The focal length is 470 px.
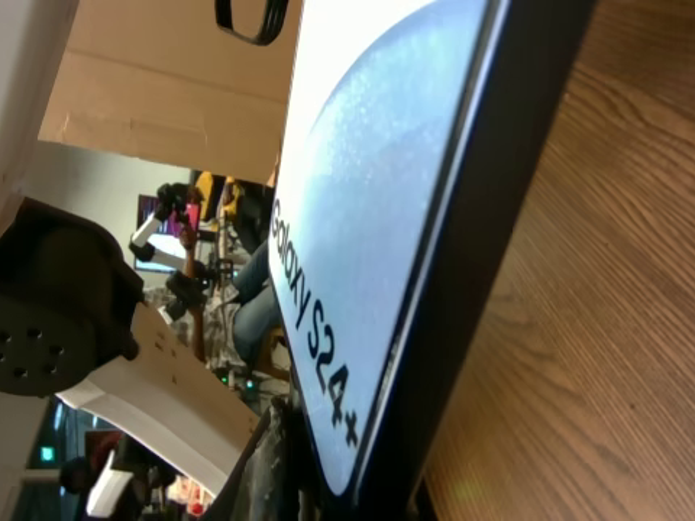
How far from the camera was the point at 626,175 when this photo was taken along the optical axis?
0.292 meters

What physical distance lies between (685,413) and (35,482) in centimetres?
481.0

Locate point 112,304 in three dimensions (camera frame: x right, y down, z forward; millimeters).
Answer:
(-135, 25, 262)

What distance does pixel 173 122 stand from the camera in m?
0.747

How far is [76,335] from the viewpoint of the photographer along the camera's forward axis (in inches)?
8.91

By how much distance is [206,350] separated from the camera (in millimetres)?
1849

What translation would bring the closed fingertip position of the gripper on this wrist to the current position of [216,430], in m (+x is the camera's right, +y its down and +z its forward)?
(-0.084, 0.081, 0.218)

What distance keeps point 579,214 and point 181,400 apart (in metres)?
0.287

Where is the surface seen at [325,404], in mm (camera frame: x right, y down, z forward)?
(-4, 25, 82)

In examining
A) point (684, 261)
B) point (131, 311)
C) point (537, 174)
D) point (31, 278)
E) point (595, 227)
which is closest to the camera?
point (31, 278)

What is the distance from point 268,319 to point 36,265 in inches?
64.50

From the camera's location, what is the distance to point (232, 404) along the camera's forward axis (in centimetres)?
33.9

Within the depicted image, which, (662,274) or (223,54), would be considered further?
(223,54)

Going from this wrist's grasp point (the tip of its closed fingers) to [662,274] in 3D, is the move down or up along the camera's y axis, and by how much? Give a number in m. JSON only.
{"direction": "up", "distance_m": 0.027}

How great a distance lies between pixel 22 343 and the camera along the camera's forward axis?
220mm

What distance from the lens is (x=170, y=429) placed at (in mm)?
298

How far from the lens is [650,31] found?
28.9 centimetres

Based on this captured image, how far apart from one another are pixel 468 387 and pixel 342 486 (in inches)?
14.48

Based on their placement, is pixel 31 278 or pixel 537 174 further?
pixel 537 174

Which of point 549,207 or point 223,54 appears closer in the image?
point 549,207

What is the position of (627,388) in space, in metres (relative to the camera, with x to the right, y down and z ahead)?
(0.158, 0.073, 0.273)

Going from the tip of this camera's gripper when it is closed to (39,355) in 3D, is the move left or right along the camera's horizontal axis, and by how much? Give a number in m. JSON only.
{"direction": "left", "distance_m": 0.149}

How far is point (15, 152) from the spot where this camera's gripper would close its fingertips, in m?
0.194

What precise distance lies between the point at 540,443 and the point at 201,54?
2.264 feet

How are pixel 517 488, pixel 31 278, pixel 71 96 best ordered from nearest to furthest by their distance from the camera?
pixel 31 278, pixel 517 488, pixel 71 96

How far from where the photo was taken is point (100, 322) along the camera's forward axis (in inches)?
9.37

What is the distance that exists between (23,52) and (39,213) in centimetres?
11.0
